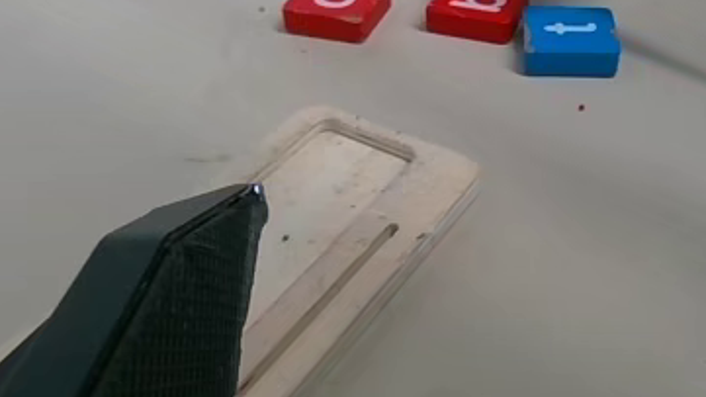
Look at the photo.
Could you tell me whether the blue block at pixel (568, 40) would fit into a gap 0.052 m wide?
=> Yes.
What depth does the camera see the blue block at pixel (568, 40) at? Reply in plain English.
=> The camera is 0.247 m from the blue block at pixel (568, 40).
